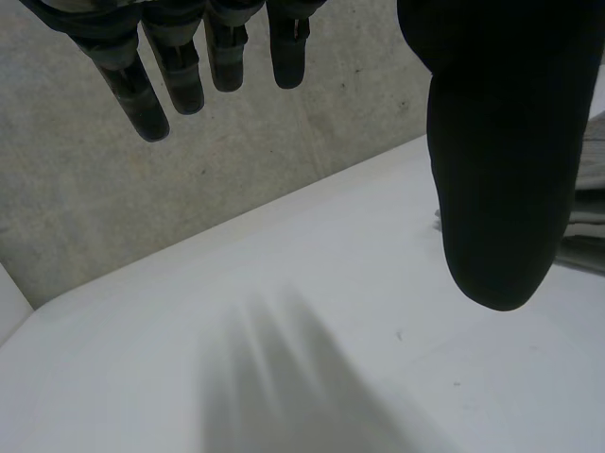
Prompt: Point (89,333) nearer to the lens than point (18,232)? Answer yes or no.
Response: Yes

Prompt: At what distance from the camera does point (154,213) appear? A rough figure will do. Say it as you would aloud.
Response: Sixty-six centimetres

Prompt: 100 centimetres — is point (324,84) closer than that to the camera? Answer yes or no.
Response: Yes

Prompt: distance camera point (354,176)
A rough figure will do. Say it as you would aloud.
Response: Sixty-six centimetres

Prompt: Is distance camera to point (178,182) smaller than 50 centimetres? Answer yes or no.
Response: No

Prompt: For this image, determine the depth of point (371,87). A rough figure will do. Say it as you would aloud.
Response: Seventy-three centimetres

